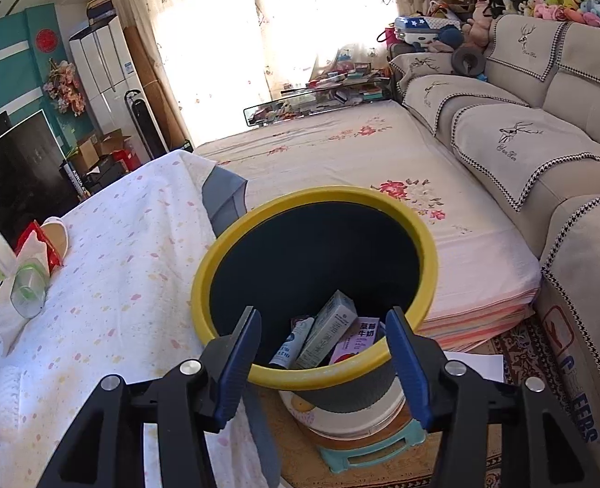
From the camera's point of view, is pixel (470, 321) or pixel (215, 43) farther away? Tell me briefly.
Comparing how far pixel (215, 43) and pixel (470, 321) are from the camera, the farther is pixel (215, 43).
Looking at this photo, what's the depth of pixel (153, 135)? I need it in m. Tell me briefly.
The distance from the camera to pixel (153, 135) is 2.11 meters.
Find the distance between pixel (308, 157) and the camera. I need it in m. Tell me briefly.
Measured from the camera, pixel (308, 157) is 1.54 meters away.
